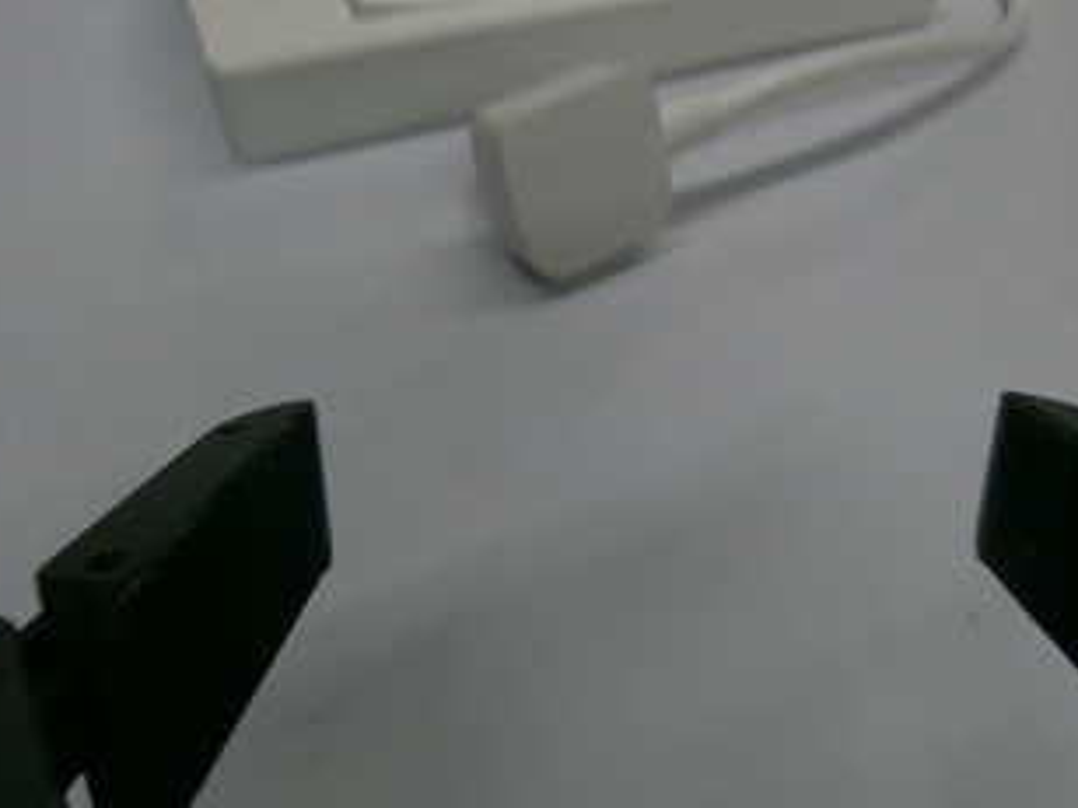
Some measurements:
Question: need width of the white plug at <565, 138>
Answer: 1.5 inches

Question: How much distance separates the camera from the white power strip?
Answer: 6.6 inches

